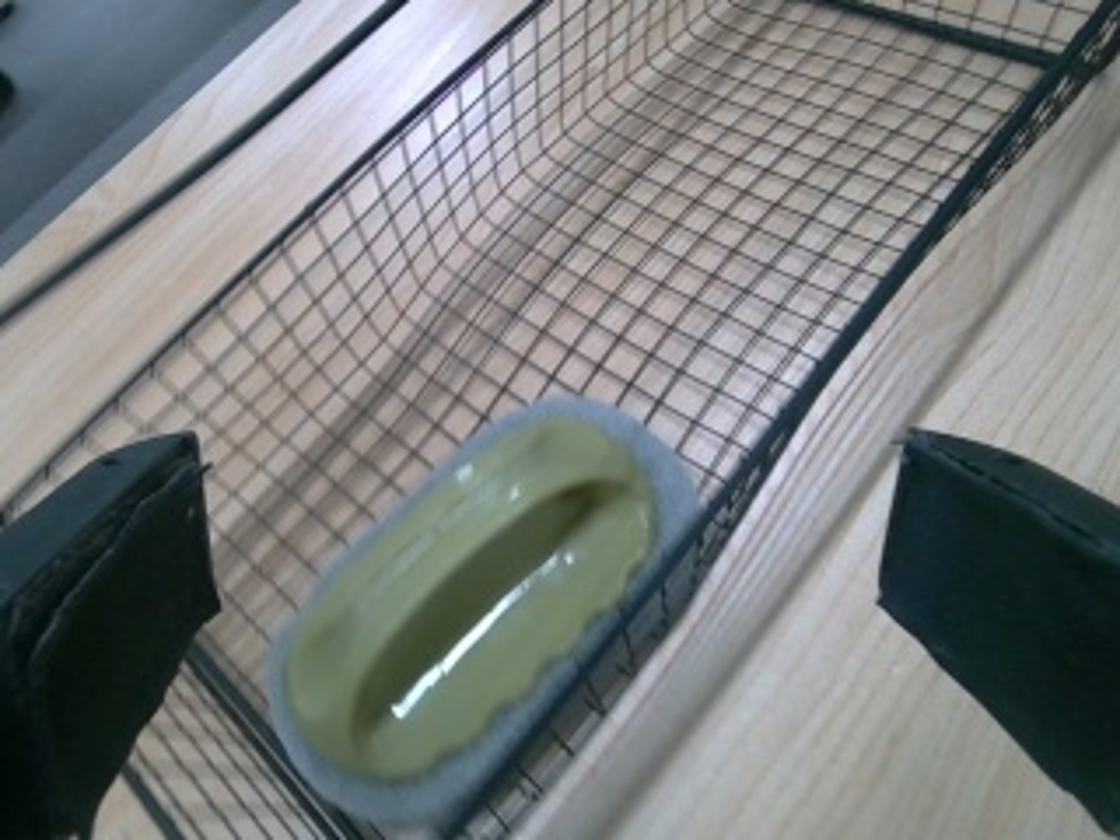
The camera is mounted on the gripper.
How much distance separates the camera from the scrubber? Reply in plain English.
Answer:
Estimated at 19.6 centimeters.
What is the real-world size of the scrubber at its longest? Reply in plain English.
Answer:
About 13.3 centimeters.
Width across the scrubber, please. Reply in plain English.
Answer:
Around 6.6 centimeters, I'd say.
